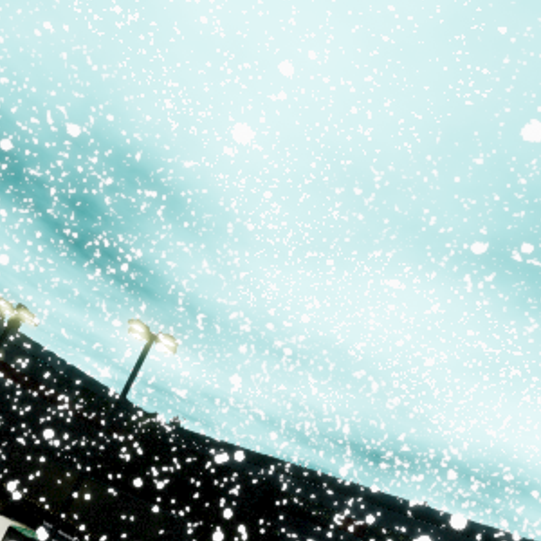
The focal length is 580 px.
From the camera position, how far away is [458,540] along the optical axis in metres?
34.6

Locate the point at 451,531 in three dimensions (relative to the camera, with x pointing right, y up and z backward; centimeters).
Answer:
(1152, -1681, -3513)

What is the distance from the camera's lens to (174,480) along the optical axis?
1347 inches

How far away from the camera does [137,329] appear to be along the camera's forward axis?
2261 cm

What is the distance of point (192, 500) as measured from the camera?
32987mm

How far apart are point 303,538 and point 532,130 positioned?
134 feet

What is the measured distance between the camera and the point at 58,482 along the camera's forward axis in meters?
31.6

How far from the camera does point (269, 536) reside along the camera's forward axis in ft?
108

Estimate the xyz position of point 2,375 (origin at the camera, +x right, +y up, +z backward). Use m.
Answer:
(-18.13, -7.33, -37.27)

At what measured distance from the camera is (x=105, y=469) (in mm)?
37875

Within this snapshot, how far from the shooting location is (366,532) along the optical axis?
37602 millimetres

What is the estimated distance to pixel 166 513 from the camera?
27.7 metres

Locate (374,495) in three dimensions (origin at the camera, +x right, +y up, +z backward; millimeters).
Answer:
(7207, -15936, -38690)
